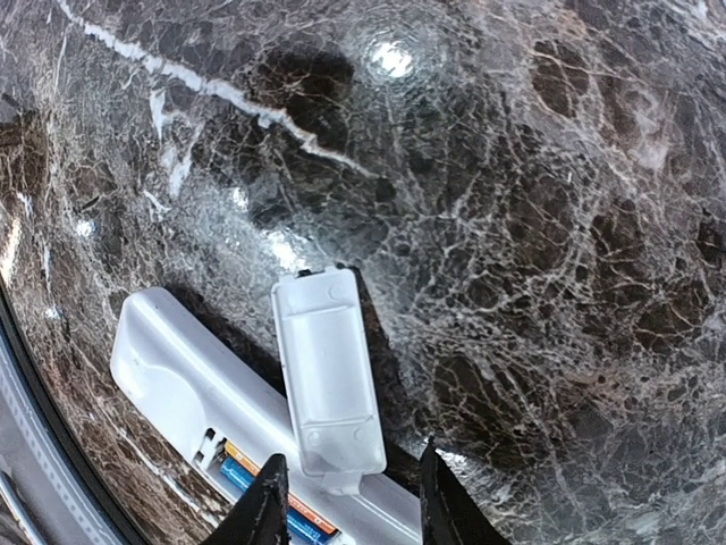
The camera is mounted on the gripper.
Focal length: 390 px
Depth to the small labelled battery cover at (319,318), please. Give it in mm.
~102 millimetres

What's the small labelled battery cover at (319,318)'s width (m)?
~0.023 metres

